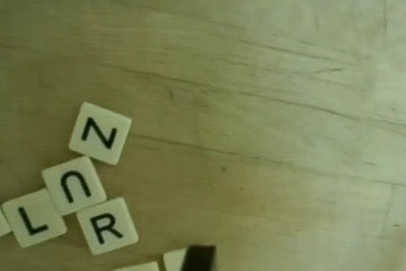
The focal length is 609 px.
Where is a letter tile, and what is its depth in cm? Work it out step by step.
Location: (34, 218)
Edge pixels: (26, 194), (43, 241)
Size in the image = sqrt((43 - 26)**2 + (241 - 194)**2) = 50 px
Physical size ~ 1.9 cm
Depth = focal length * physical size / size in the image = 609 * 1.9 / 50 = 23.1 cm
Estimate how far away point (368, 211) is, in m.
0.245
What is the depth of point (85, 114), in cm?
22.4
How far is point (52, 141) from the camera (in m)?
0.229
